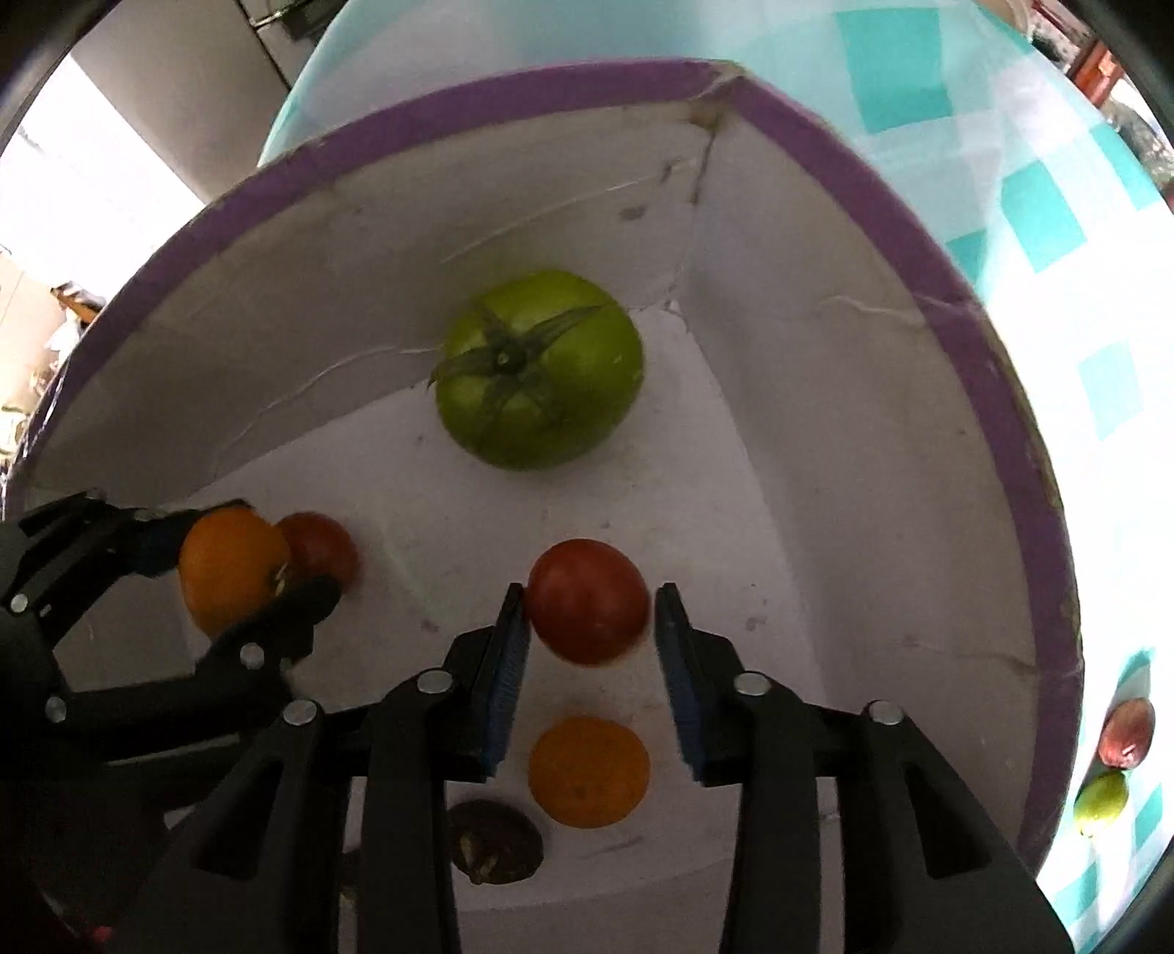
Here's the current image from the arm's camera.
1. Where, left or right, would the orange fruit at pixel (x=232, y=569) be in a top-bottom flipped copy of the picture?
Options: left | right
left
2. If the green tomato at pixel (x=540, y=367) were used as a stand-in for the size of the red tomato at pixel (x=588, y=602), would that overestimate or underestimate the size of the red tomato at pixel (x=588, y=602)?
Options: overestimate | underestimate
overestimate
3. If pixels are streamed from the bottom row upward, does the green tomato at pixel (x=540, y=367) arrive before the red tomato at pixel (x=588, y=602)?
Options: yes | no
no
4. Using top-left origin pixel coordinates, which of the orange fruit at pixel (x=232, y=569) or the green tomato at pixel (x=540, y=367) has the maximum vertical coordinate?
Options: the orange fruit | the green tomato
the orange fruit
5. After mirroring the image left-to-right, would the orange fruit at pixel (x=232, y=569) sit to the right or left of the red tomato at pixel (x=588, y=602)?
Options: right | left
right
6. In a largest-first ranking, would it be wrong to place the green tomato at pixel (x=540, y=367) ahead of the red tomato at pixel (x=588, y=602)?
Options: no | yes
no
